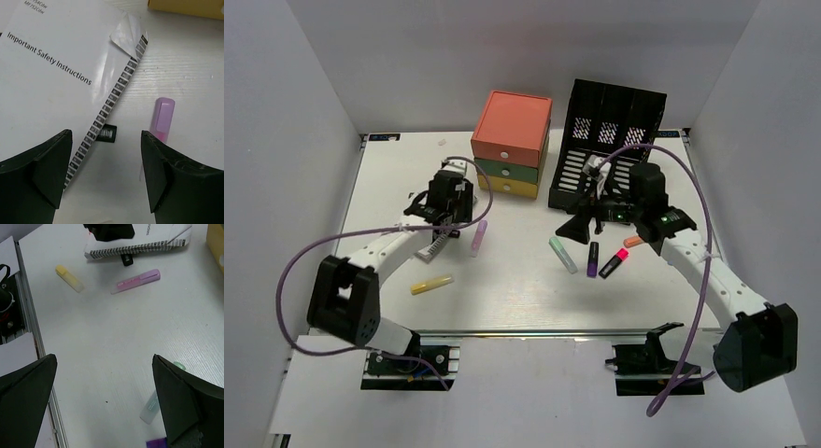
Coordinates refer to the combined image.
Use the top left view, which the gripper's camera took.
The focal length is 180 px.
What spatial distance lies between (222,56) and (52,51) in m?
0.226

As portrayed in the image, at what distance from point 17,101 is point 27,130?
0.041 m

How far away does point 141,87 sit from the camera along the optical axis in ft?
0.828

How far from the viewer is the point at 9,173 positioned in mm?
62

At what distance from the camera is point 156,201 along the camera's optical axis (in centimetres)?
9.5

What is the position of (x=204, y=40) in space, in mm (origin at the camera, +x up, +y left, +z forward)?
(96, -124, 245)

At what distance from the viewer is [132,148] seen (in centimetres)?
25.4

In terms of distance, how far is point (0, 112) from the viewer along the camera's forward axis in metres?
0.249

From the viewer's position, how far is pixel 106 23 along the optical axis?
0.744 feet

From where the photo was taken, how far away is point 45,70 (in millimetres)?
239

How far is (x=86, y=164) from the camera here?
0.851 feet

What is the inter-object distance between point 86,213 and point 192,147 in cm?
17.8

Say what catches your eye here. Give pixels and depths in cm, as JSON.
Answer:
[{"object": "booklet", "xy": [45, 84], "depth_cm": 23.9}, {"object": "lilac highlighter", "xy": [162, 116], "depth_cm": 23.5}]

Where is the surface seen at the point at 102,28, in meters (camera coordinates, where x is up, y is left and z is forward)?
(0.104, 0.012, 0.227)

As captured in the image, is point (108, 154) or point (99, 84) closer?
point (99, 84)

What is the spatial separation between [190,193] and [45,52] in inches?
9.39

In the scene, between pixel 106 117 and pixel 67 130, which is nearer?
pixel 67 130

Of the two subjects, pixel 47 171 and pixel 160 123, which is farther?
pixel 160 123
